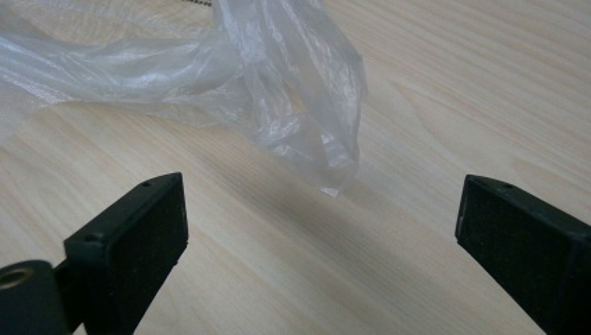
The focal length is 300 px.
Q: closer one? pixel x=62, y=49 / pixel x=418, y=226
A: pixel x=418, y=226
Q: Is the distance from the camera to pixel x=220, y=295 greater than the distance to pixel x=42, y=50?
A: no
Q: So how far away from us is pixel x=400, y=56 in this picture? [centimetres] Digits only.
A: 20.6
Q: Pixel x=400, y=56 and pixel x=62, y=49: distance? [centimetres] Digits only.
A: 24.3
